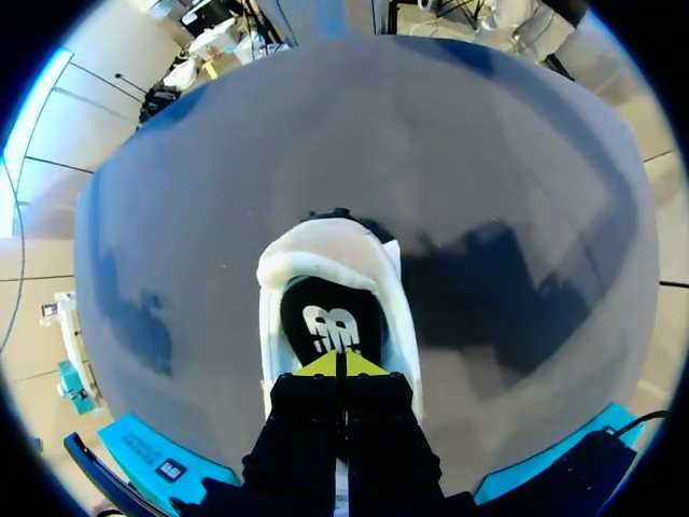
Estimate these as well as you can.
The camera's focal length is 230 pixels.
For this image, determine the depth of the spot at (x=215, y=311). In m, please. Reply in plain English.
The estimated depth of the spot at (x=215, y=311) from the camera is 0.220 meters.
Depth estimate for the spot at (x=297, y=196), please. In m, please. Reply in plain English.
From the viewpoint of this photo, the spot at (x=297, y=196) is 0.205 meters away.
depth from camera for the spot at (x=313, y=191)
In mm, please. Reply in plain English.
Looking through the camera, the spot at (x=313, y=191) is about 203 millimeters away.
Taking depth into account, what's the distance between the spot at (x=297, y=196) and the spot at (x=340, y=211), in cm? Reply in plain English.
The 3D distance between the spot at (x=297, y=196) and the spot at (x=340, y=211) comes to 4.8 centimeters.
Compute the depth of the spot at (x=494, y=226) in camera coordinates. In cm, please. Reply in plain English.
Looking through the camera, the spot at (x=494, y=226) is about 17.7 centimeters away.
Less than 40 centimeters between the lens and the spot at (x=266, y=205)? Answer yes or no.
yes
